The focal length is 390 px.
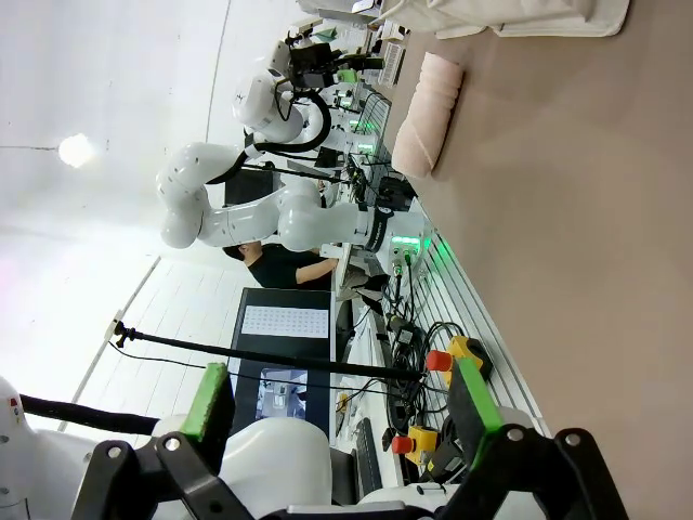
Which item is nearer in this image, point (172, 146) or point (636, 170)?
point (636, 170)

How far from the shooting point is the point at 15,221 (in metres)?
3.616

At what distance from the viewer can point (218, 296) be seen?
376.8 cm

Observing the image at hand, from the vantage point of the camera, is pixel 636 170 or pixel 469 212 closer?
pixel 636 170

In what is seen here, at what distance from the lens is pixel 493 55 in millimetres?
487

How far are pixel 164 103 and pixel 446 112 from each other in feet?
15.564

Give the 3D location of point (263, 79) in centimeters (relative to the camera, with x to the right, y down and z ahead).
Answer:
(-17.1, -38.2, 72.1)

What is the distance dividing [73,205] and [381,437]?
5067 millimetres

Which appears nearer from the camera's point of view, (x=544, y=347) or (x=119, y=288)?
(x=544, y=347)

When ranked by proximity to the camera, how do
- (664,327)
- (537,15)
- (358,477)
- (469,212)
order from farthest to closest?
1. (358,477)
2. (469,212)
3. (537,15)
4. (664,327)

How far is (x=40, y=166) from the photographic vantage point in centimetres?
406.7

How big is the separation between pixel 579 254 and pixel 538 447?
0.242 meters

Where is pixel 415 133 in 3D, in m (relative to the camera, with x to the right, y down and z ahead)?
(0.113, -0.223, 0.622)

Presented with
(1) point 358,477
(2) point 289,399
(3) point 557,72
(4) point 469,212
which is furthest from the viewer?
(2) point 289,399

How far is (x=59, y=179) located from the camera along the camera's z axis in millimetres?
4233

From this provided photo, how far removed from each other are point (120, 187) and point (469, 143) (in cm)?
524.7

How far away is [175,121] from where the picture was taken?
437.9 centimetres

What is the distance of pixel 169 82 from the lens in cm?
412.9

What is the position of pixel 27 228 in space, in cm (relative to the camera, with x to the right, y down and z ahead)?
(-392.2, -48.1, 361.5)

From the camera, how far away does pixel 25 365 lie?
2.331m

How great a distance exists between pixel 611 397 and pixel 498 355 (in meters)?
0.407

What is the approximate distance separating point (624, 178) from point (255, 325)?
1.290m

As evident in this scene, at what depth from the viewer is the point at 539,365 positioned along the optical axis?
0.316m
